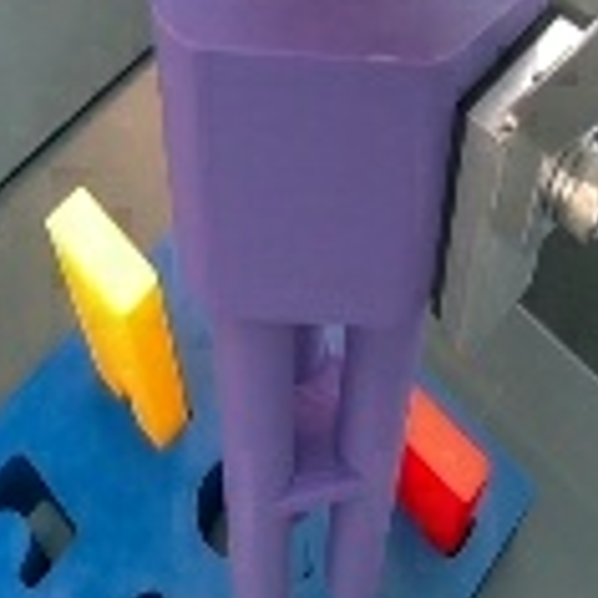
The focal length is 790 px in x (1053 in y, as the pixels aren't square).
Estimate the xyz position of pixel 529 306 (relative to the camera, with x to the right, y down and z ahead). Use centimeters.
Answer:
(14.7, 0.4, 49.9)

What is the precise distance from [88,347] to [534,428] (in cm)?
26.0

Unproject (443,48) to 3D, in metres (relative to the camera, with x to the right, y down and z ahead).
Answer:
(0.019, -0.024, 0.102)

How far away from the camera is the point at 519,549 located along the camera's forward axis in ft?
1.440

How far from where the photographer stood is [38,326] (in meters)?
0.498

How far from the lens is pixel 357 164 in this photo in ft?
0.362

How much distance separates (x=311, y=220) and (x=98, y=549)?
12.13 inches

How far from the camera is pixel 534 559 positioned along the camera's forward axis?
437mm

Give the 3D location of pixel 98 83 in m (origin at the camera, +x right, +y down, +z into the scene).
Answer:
(-0.143, -0.115, 0.572)

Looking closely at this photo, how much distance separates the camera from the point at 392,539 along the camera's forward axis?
1.278ft

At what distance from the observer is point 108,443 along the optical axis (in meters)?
0.413

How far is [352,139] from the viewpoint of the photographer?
0.355ft

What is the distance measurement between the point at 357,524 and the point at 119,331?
177mm

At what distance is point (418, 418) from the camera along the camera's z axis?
362 millimetres

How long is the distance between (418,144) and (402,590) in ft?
0.985

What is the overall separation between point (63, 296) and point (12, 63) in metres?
0.131

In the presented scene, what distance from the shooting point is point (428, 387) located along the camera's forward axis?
47.7 centimetres
